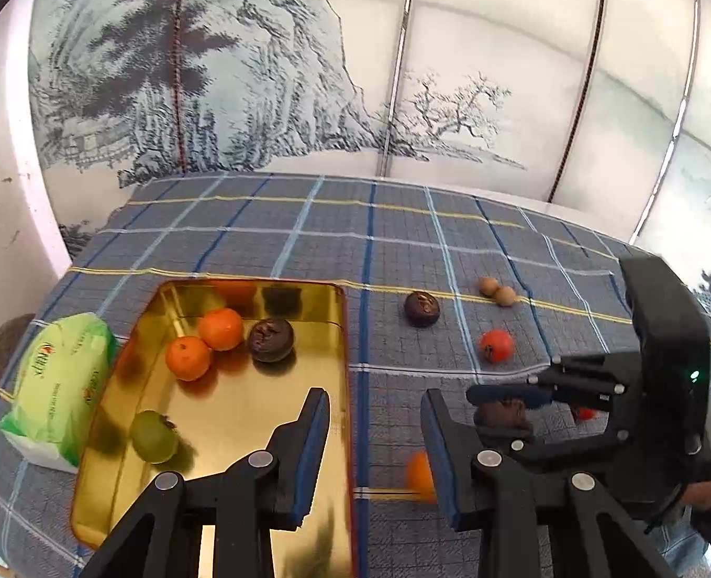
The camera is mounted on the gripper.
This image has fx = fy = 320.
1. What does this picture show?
It shows black robotic grippers over a table with a checked cloth, where fruits sit in a gold tray and around it.
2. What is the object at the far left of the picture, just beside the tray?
A green and white plastic package
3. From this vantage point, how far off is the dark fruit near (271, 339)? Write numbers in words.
two hundred fifty-nine millimetres
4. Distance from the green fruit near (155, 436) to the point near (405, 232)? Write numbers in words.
four hundred five millimetres
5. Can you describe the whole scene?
A table with a dark checked cloth holds a shiny gold tray with several fruits in it, and more round fruits and small brown items lie on the cloth to the right. Black gripper jaws reach in from the bottom, and another black gripper is at the right over the cloth. Behind the table is a pale backdrop printed with an ink-style landscape of rocks and trees.
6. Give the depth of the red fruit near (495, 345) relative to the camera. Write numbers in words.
two hundred seventy-three millimetres
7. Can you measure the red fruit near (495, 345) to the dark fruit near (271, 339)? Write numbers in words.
one hundred ninety-eight millimetres
